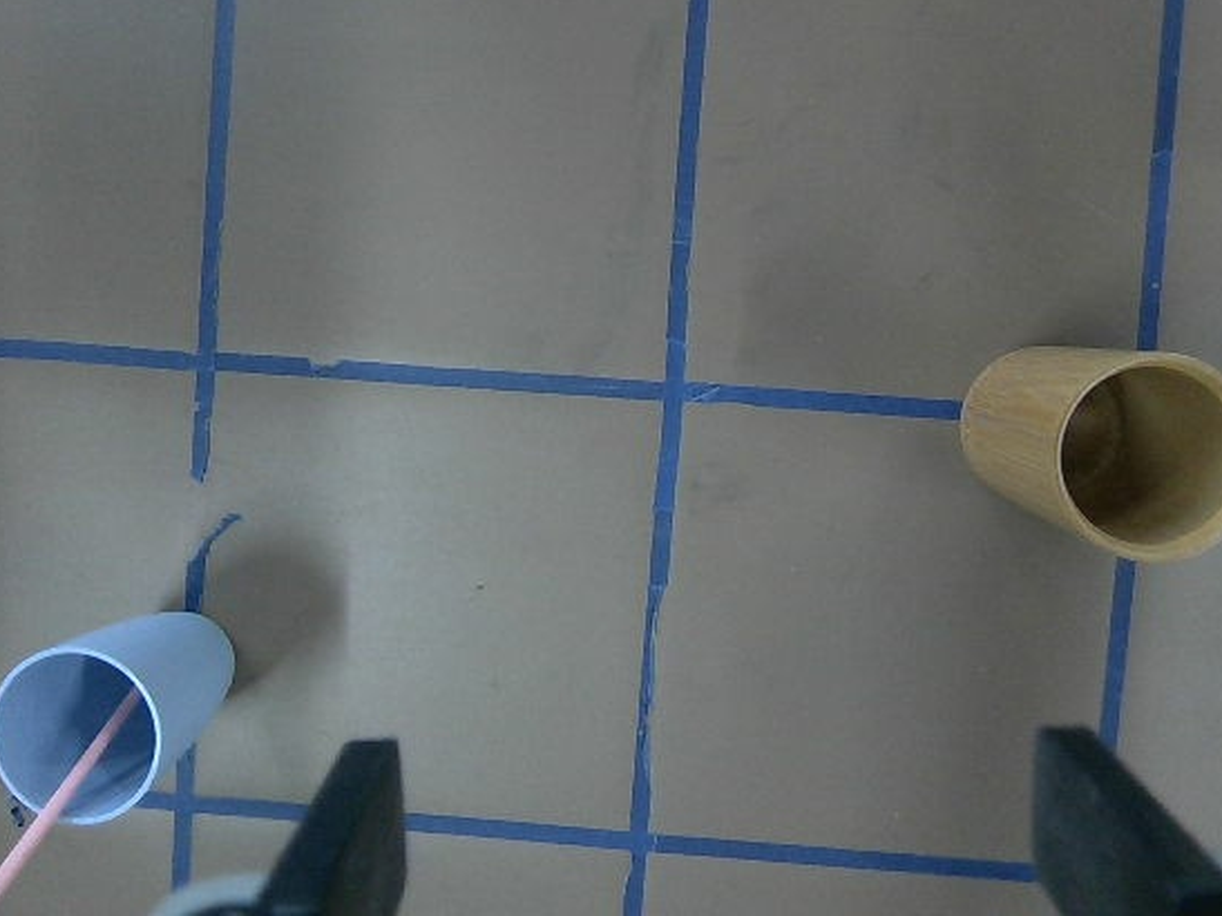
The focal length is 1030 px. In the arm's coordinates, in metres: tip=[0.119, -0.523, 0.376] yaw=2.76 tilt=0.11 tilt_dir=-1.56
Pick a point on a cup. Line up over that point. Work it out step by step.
Cup: at (1129, 447)
Going straight down, the gripper lands at: (693, 498)
Offset right in the image ≈ 0.211 m
Offset up in the image ≈ 0.023 m
Image right, in the arm's axes = (cos(yaw), sin(yaw)) = (cos(2.76), sin(2.76)) = (-0.928, 0.372)
Image up, in the arm's axes = (-sin(yaw), cos(yaw)) = (-0.372, -0.928)
Move = offset right × image right + offset up × image up = 0.211 × (-0.928, 0.372) + 0.023 × (-0.372, -0.928) = (-0.204, 0.057) m
New position = tip + move = (0.119, -0.523) + (-0.204, 0.057) = (-0.085, -0.466) m
Length of the move = √((-0.204)² + 0.057²) = 0.212 m
Lined up to begin with (within 0.02 m)? 0.212 ≥ 0.02, so no
